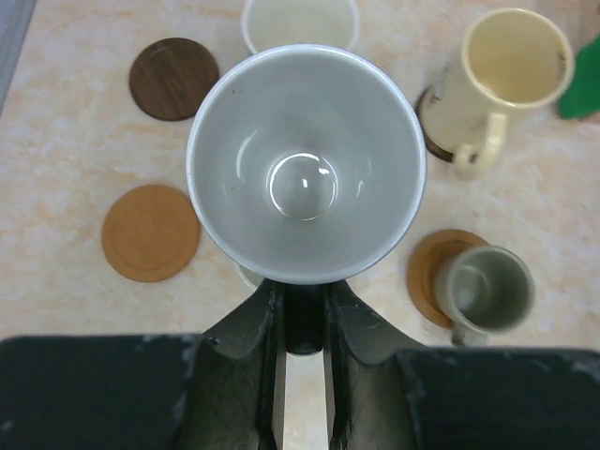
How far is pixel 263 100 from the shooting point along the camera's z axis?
11.5 cm

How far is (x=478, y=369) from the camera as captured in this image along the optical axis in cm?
3.2

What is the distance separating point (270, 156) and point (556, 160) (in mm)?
338

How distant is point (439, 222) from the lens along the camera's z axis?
1.120ft

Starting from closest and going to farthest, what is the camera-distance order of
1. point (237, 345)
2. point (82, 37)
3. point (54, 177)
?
point (237, 345) < point (54, 177) < point (82, 37)

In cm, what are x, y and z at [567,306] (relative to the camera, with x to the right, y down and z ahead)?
(23.8, 7.3, 32.8)

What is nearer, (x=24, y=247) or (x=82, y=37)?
(x=24, y=247)

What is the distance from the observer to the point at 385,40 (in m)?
0.376

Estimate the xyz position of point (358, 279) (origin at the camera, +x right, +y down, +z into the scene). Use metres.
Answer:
(0.049, 0.049, 0.332)

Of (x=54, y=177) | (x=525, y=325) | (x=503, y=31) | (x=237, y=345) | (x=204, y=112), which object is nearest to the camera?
(x=237, y=345)

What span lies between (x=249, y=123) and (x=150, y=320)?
26.5 centimetres

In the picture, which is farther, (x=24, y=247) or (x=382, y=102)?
(x=24, y=247)

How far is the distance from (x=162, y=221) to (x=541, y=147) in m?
0.370

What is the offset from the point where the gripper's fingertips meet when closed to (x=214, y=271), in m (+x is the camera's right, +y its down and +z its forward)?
(-0.083, 0.022, 0.183)

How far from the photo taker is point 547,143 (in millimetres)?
357

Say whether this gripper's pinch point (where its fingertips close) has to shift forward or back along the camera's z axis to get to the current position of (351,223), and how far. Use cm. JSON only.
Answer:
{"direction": "back", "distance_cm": 1.9}

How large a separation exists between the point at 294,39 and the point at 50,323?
32.9 centimetres

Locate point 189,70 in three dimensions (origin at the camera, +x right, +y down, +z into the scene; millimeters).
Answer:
(-114, -154, 362)

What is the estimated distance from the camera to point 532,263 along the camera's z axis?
33.5cm

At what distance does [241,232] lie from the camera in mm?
116

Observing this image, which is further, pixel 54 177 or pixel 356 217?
pixel 54 177

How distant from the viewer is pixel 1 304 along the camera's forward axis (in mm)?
326

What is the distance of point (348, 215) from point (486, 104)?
190 mm

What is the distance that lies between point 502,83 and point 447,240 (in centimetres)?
14.3

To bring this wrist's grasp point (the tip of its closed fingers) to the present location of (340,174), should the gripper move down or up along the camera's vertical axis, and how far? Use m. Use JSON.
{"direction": "up", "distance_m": 0.039}

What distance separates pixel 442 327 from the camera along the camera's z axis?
0.324 m

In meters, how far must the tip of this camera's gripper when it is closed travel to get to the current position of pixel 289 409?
0.214
